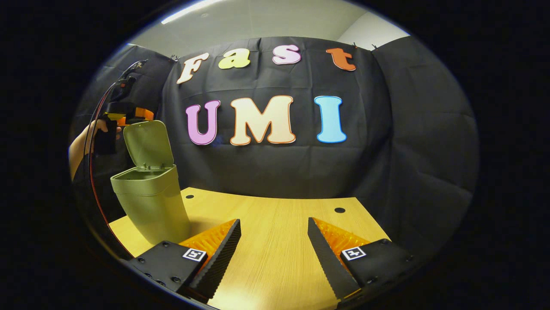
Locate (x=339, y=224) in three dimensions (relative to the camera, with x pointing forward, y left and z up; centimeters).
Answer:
(46.6, -26.5, -24.9)

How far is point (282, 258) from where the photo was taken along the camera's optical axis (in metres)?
0.320

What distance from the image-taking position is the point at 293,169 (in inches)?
29.20

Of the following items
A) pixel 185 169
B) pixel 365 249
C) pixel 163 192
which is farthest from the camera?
pixel 185 169

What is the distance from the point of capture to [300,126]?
69.0 cm

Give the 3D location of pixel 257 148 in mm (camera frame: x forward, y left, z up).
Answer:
(756, 77, 123)

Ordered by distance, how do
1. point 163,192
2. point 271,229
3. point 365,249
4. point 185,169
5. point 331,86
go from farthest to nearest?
point 185,169 → point 331,86 → point 271,229 → point 163,192 → point 365,249

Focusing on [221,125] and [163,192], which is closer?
[163,192]

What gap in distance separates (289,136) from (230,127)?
34.6cm

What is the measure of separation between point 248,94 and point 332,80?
493 mm

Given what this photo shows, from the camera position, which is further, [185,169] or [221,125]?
[185,169]

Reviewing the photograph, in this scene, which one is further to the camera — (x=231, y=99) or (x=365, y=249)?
(x=231, y=99)

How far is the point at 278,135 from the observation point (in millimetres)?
720

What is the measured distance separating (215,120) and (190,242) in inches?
33.13

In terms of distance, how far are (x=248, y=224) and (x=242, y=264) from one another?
0.217 m

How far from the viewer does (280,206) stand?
67.2 centimetres

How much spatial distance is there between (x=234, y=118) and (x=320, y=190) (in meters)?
0.671

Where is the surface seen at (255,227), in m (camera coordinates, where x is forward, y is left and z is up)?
(0.488, 0.059, -0.249)

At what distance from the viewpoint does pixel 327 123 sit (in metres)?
0.657

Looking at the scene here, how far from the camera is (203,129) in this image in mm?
804

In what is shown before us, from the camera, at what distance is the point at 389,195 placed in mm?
671

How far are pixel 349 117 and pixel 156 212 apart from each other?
0.901 meters

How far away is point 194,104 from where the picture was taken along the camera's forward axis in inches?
31.09
